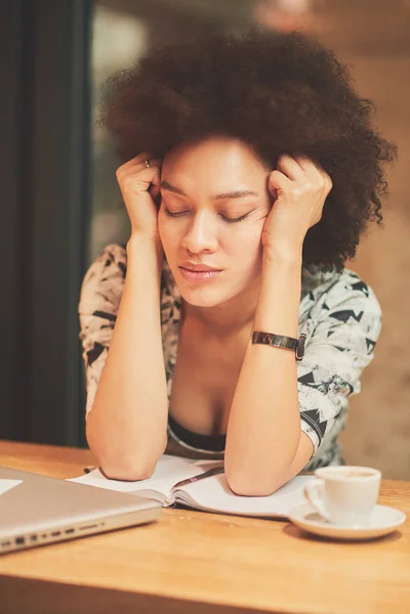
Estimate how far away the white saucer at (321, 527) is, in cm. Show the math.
Edges: (288, 519), (404, 521)
True span parallel to the image plane ≈ 10.7 cm
Apparent span = √((404 − 288)² + (521 − 519)²) = 116 px
Focal length ≈ 1450 px
Distance from the camera = focal length × true span ÷ apparent span = 1450 × 10.7 ÷ 116 = 133.7 cm
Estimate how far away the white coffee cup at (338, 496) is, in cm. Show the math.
Edges: (304, 493), (378, 493)
True span parallel to the image plane ≈ 6.8 cm
Apparent span = 378 − 304 = 74 px
Distance from the camera = focal length × true span ÷ apparent span = 1450 × 6.8 ÷ 74 = 133.2 cm
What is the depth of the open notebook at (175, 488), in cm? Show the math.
Edges: (84, 471), (304, 497)
True span parallel to the image plane ≈ 23.0 cm
Apparent span = √((304 − 84)² + (497 − 471)²) = 222 px
Distance from the camera = focal length × true span ÷ apparent span = 1450 × 23.0 ÷ 222 = 150.2 cm
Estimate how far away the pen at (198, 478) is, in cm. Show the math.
Edges: (173, 487), (223, 467)
True span parallel to the image plane ≈ 5.8 cm
Apparent span = √((223 − 173)² + (487 − 467)²) = 54 px
Distance from the camera = focal length × true span ÷ apparent span = 1450 × 5.8 ÷ 54 = 155.7 cm
